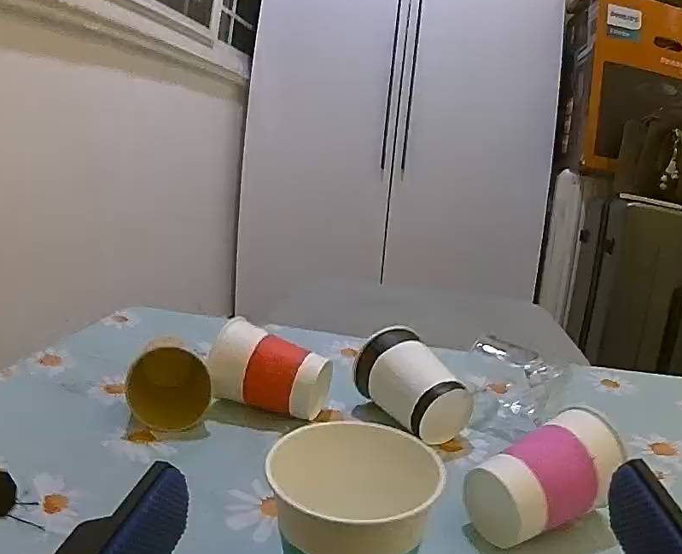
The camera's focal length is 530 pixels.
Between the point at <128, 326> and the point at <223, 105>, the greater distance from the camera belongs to the point at <223, 105>.
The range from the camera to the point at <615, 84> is one hundred twenty centimetres.
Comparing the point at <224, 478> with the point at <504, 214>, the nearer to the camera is the point at <224, 478>.
